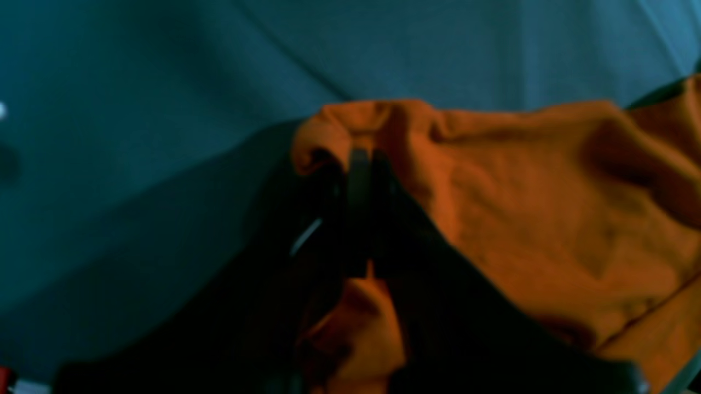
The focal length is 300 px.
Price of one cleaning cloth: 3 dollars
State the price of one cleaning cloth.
3 dollars

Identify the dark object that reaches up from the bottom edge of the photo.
It appears to be the black gripper holding the camera.

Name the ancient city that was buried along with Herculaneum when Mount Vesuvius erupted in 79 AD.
Pompeii was buried along with Herculaneum in that eruption.

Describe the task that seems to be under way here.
The gripper seems to be handling a piece of fabric, perhaps to fold or straighten it.

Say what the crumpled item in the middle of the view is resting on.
The orange cloth is resting on a dark teal surface.

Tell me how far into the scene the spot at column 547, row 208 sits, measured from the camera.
approx. 6 inches

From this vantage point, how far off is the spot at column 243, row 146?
approx. 4 inches

